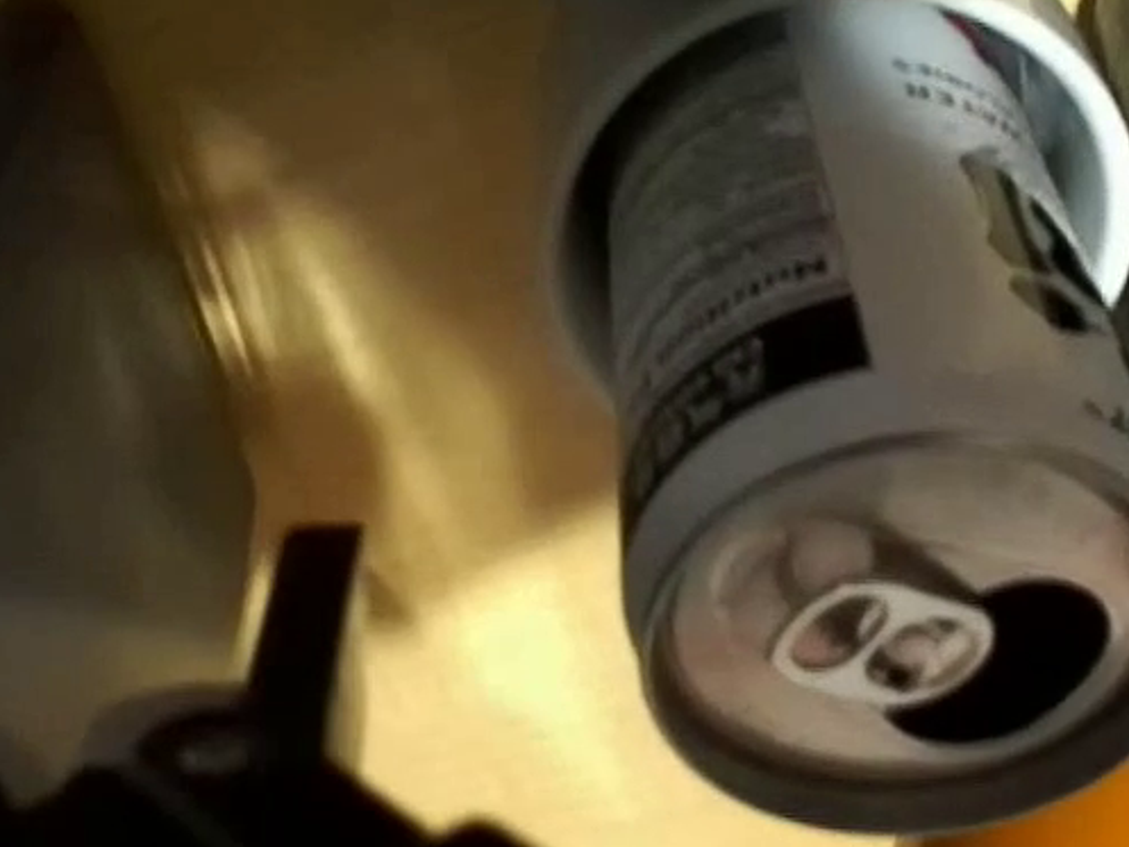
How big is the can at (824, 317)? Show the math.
Physical span ~ 10.6 cm
Edge pixels: (728, 29), (992, 820)
Span in pixels = sqrt((992 - 728)**2 + (820 - 29)**2) = 834 px
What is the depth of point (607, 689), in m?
0.395
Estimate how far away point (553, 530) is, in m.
0.364
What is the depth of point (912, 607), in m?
0.179
